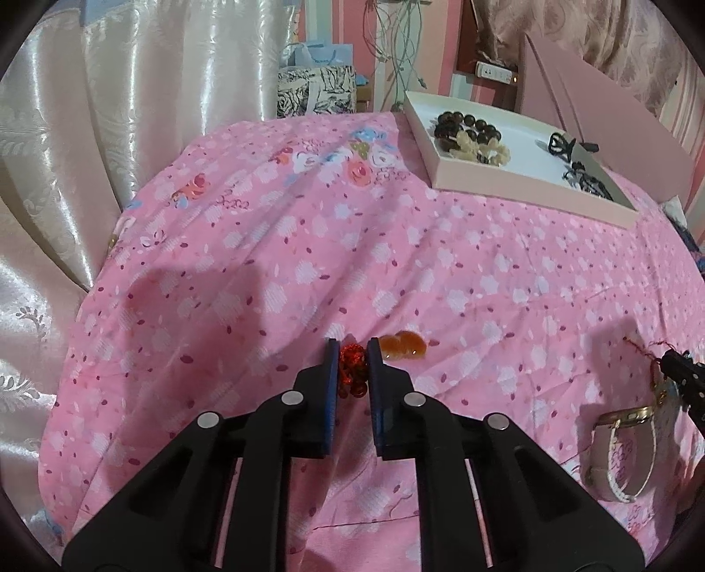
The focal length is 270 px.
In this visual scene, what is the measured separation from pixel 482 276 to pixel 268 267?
5.60 inches

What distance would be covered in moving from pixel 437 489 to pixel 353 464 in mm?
81

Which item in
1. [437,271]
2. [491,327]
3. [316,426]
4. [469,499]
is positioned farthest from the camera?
[437,271]

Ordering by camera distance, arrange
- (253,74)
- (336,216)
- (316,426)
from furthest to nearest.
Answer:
(253,74)
(336,216)
(316,426)

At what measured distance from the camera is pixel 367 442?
0.114 metres

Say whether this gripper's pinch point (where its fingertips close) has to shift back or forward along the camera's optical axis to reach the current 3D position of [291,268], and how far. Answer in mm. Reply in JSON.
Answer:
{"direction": "forward", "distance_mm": 35}

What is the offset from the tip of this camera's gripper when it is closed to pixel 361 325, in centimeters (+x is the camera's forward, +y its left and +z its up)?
(2.0, -0.6, 1.0)

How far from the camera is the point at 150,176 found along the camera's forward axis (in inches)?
10.24

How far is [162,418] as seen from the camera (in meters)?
0.101

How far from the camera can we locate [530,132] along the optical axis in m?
0.365

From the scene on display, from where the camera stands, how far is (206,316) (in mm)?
123

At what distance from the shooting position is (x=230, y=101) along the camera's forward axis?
349mm

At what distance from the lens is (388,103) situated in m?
0.871

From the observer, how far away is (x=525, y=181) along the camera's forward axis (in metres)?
0.216

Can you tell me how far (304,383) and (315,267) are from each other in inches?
3.86

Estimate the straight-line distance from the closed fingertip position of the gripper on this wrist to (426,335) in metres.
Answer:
0.046

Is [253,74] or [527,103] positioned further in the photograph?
[527,103]

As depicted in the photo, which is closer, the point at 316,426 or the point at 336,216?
the point at 316,426

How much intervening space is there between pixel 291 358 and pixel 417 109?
1.351 ft

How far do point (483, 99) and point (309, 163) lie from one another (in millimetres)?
1007

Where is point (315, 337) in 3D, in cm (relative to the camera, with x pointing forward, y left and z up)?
(14.5, 2.0, -3.1)

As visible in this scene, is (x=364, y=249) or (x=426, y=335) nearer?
(x=426, y=335)

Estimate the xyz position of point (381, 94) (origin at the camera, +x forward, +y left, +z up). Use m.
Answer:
(0.845, -0.109, 0.693)

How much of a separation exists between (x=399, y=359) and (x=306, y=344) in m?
0.051

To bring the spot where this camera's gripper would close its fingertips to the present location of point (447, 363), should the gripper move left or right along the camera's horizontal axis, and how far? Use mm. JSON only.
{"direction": "right", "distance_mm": 53}

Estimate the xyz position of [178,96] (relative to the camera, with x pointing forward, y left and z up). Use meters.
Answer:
(0.257, 0.241, 0.256)

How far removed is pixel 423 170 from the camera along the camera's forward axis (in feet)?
0.835
